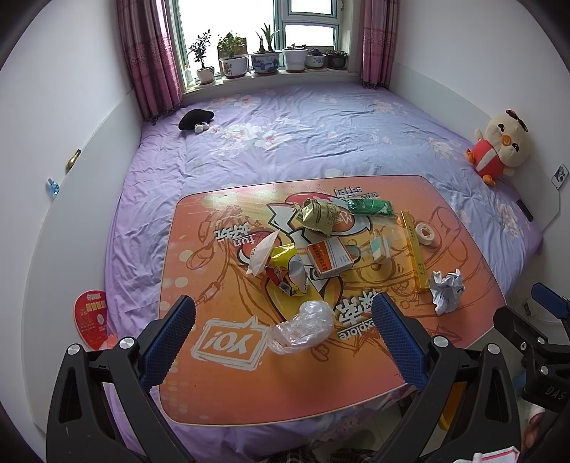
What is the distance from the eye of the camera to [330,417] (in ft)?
1.085

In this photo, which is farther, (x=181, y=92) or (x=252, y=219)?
(x=181, y=92)

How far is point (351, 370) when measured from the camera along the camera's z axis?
0.681 ft

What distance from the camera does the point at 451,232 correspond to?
339 millimetres

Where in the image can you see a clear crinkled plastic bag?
[303,326]

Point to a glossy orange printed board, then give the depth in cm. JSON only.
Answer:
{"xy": [221, 374], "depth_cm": 20.4}

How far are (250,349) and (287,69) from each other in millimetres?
1898

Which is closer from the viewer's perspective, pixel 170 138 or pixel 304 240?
pixel 304 240

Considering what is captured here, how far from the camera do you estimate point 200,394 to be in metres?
0.186

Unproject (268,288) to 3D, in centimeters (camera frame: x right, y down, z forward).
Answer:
(-2.0, 7.0, 27.8)

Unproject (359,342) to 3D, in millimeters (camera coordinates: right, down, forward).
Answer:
(92, 131, 230)

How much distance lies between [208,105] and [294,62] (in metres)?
0.774

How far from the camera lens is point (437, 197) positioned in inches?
16.01

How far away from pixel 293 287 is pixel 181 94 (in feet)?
5.441

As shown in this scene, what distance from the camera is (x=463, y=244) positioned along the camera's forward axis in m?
0.320

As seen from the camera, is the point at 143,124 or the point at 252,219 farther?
the point at 143,124

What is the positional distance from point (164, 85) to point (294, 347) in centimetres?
161.0

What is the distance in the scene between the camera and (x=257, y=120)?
116.2 cm

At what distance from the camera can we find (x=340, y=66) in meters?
1.466
